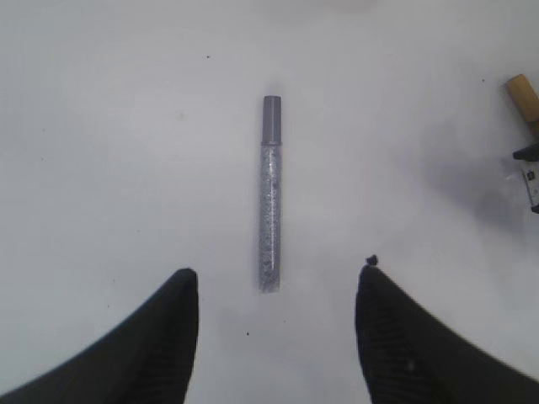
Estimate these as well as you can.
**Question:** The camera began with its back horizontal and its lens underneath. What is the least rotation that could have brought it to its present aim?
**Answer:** about 6 degrees

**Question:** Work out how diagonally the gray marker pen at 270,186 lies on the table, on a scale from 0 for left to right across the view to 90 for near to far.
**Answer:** about 90 degrees

